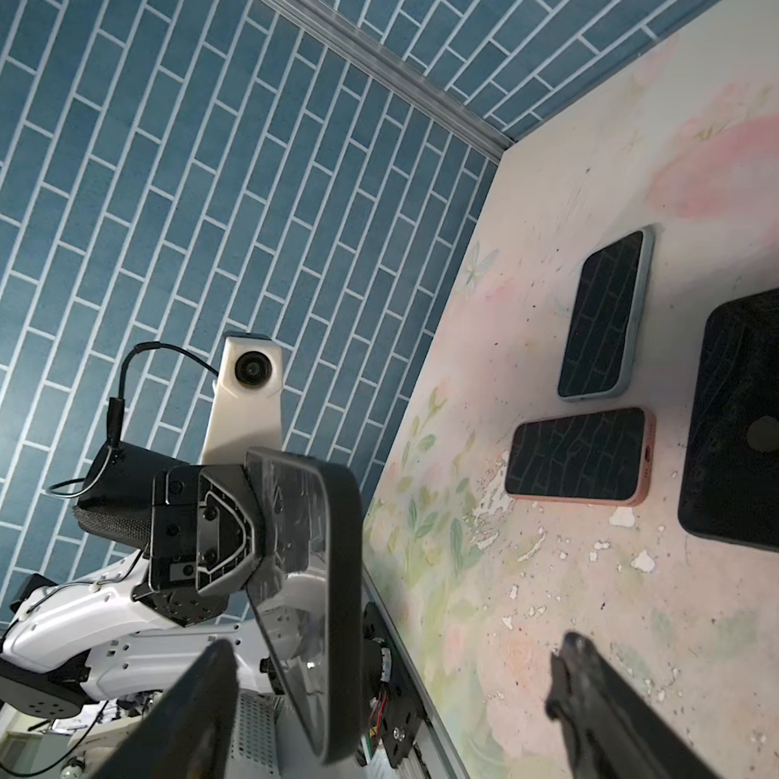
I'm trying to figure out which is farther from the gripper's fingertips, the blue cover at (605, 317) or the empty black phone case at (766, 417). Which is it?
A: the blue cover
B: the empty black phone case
A
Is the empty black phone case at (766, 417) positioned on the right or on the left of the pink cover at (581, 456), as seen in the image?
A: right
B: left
A
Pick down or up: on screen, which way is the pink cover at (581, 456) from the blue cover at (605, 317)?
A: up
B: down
B
